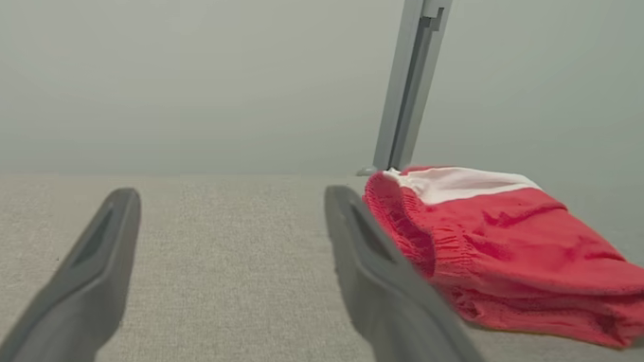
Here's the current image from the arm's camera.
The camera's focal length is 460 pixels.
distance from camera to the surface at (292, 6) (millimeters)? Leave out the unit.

659

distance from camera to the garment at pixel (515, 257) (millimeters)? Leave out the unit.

319

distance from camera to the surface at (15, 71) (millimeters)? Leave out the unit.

586

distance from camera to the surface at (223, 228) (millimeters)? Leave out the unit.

356

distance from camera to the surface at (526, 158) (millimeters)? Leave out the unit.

886

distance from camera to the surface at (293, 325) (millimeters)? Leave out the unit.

274

